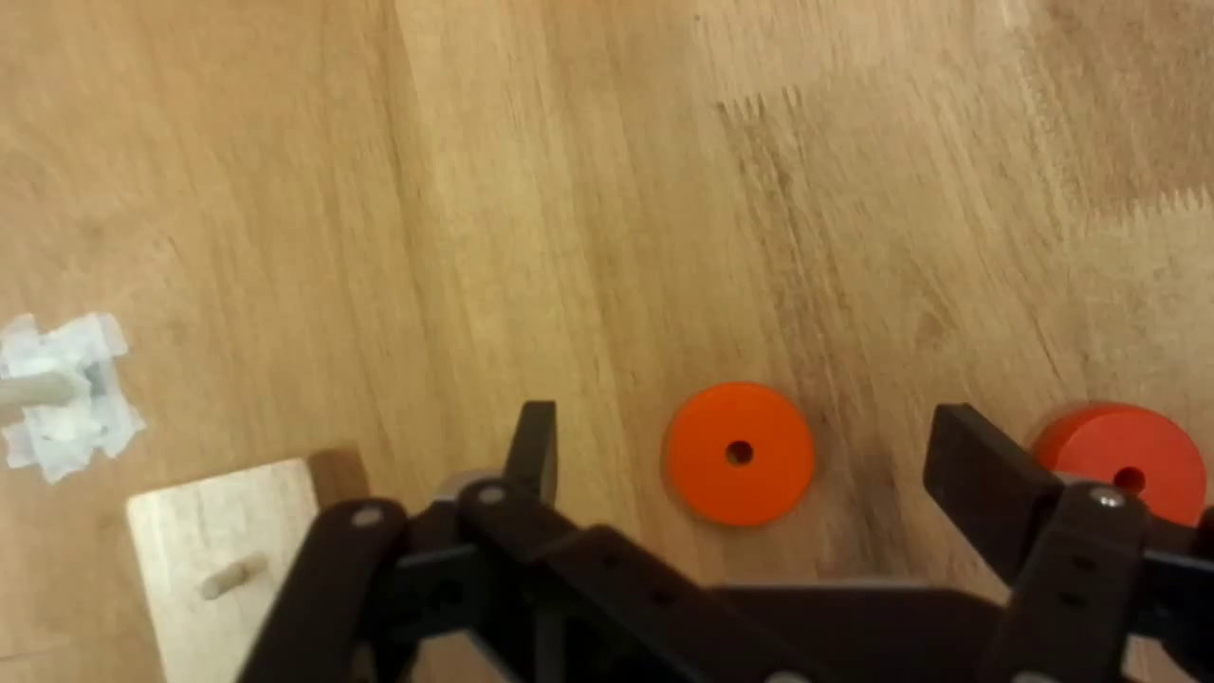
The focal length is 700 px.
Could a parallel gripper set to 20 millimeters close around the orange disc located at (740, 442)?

No.

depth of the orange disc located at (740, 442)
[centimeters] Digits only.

18

